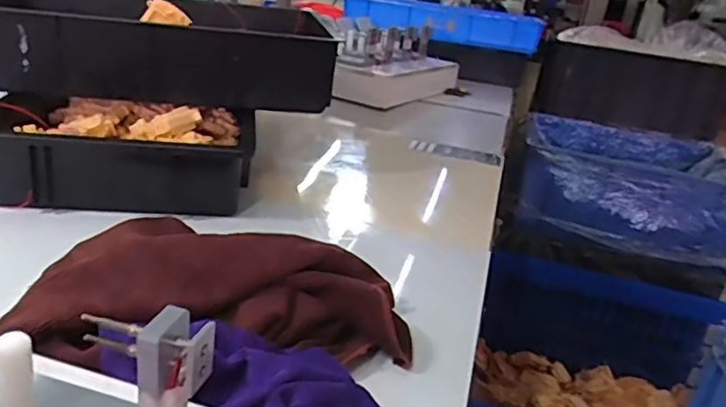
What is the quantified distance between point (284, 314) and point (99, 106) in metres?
0.486

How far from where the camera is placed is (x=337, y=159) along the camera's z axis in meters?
1.252

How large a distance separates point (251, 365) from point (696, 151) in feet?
5.736

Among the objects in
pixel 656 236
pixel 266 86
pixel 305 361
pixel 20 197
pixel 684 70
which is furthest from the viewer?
pixel 684 70

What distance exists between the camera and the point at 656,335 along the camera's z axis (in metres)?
1.492

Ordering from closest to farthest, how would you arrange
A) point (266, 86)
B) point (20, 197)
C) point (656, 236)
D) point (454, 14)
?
1. point (20, 197)
2. point (266, 86)
3. point (656, 236)
4. point (454, 14)

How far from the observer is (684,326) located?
4.824 ft

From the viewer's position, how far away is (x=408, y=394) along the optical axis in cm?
47.8

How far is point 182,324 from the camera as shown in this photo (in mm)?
277

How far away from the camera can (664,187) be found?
56.48 inches

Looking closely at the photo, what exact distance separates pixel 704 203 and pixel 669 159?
417mm

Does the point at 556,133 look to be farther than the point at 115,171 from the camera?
Yes

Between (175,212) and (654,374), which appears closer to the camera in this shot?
(175,212)

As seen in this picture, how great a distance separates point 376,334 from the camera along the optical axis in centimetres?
49.9

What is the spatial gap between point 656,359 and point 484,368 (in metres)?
0.417

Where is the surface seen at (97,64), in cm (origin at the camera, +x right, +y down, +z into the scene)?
(-32.9, -17.2, 74.1)

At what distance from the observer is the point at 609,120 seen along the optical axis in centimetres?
239.9

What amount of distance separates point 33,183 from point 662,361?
1.444 m

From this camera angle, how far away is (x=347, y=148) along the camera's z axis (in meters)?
1.228

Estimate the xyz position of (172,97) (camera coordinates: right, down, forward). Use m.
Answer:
(-0.247, -0.138, 0.776)

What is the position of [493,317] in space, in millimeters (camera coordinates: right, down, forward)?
(331, 290, 1553)

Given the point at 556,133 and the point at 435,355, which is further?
the point at 556,133

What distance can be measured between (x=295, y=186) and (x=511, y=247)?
564mm
